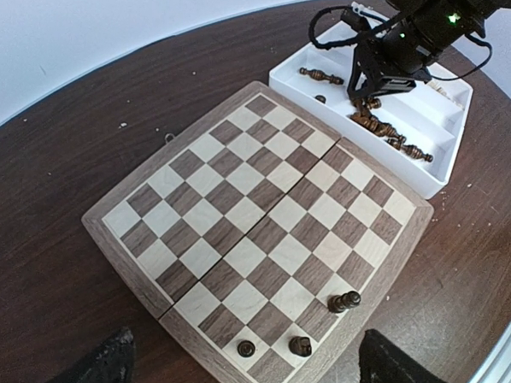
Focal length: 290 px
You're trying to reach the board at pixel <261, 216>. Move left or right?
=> Right.
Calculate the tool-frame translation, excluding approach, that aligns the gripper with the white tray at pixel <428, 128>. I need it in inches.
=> 10.2 inches right and 1.4 inches up.
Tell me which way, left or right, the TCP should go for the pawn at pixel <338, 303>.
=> Right.
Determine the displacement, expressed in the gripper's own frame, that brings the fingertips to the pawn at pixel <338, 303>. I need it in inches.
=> 3.0 inches right, 3.4 inches down and 4.2 inches forward.
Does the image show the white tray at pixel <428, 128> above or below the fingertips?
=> Above.
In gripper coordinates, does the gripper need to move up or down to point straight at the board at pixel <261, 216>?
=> Down.
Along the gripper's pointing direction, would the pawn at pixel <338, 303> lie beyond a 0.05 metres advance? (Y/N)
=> Y.
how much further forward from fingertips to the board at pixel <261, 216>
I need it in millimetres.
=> 188 millimetres.
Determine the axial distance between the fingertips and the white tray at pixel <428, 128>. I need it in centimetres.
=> 30.0 centimetres.
